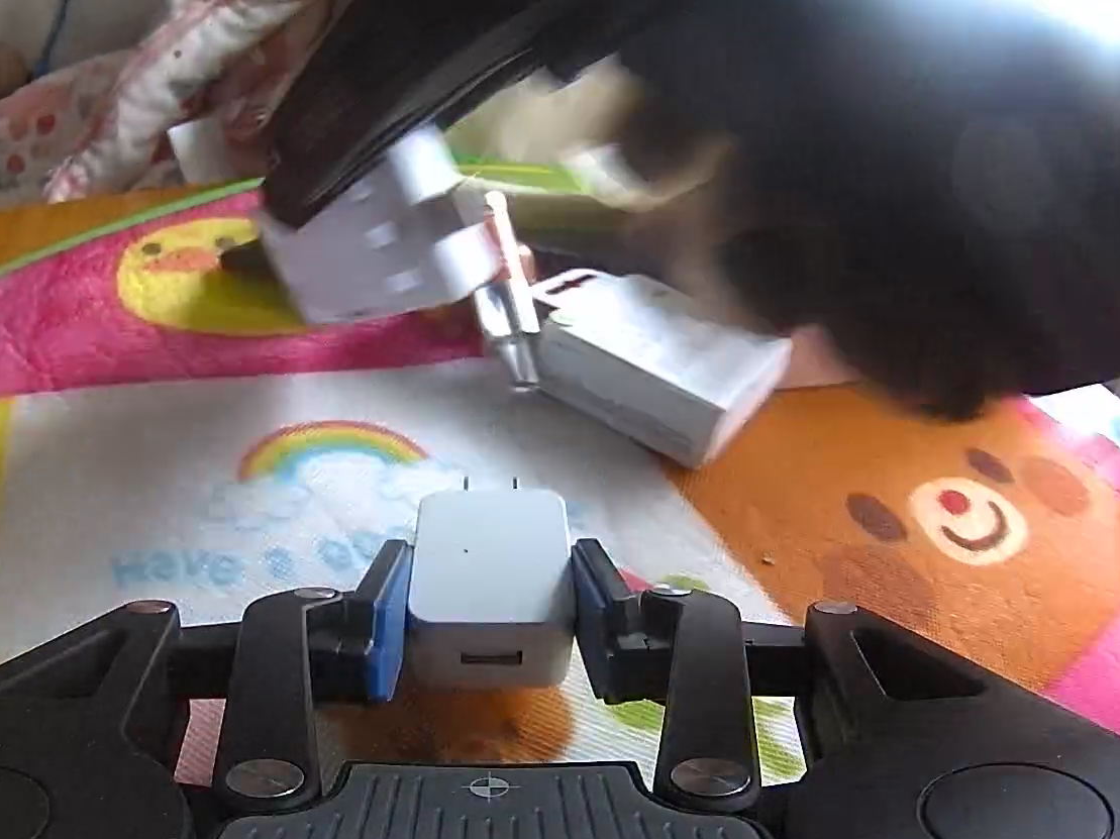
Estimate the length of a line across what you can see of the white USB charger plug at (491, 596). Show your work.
True size ≈ 3.8 cm
Opposite edges: (486, 690), (497, 489)
Apparent size = sqrt((497 - 486)^2 + (690 - 489)^2) = 201 px
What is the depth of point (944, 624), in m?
0.181
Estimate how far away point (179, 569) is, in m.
0.169
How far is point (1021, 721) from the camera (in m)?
0.058
